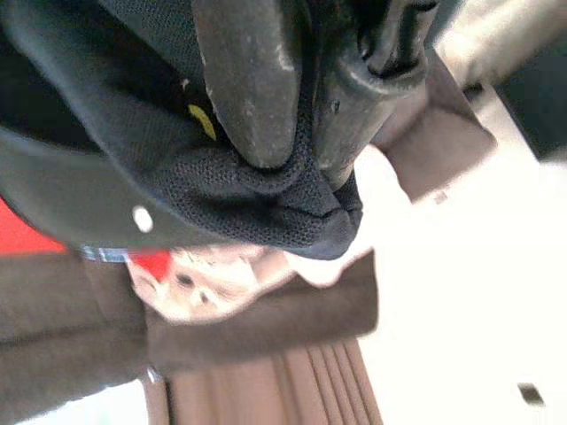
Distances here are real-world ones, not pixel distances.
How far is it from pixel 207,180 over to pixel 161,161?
0.6 inches
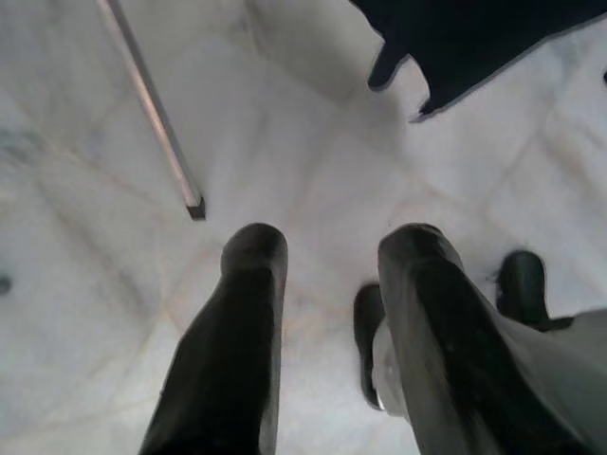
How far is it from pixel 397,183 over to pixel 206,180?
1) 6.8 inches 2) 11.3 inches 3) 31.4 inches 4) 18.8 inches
2)
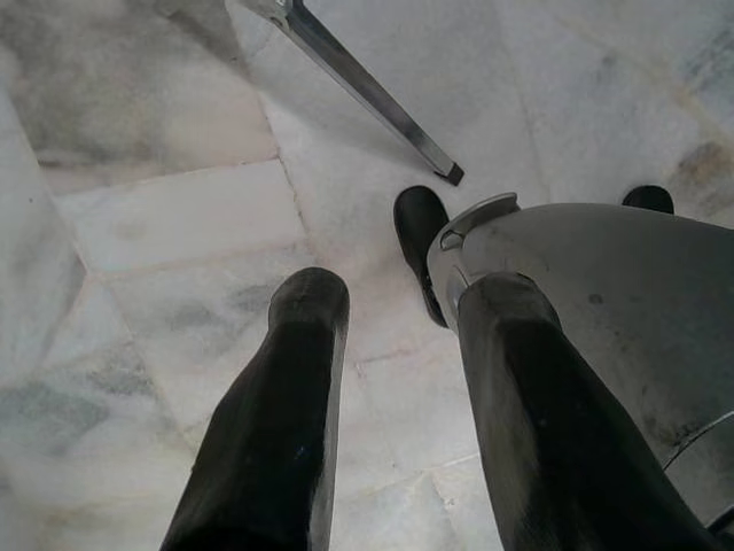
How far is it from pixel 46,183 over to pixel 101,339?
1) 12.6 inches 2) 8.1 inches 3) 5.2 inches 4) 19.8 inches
2)
